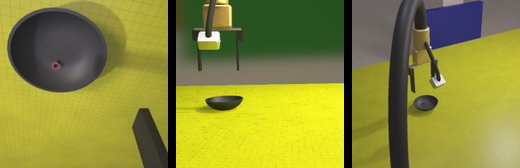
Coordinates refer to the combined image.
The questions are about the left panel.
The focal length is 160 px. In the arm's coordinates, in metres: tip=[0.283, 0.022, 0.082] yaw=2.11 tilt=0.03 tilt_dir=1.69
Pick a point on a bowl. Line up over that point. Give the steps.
Bowl: pixel (59, 44)
Going straight down, the gripper lands at: (67, 43)
Gap right in the picture ≈ -0.009 m
Gap up in the picture ≈ 0.000 m
Picture right, in the arm's axes = (cos(yaw), sin(yaw)) = (cos(2.11), sin(2.11)) = (-0.513, 0.858)
Picture up, in the arm's axes = (-sin(yaw), cos(yaw)) = (-0.858, -0.513)
Move = gap right × picture right + gap up × picture up = -0.009 × (-0.513, 0.858) + 0.000 × (-0.858, -0.513) = (0.005, -0.008) m
New position = tip + move = (0.283, 0.022) + (0.005, -0.008) = (0.288, 0.014) m
Length of the move = √(0.005² + (-0.008)²) = 0.009 m
Lined up to begin with (within 0.02 m)? 0.009 < 0.02, so yes
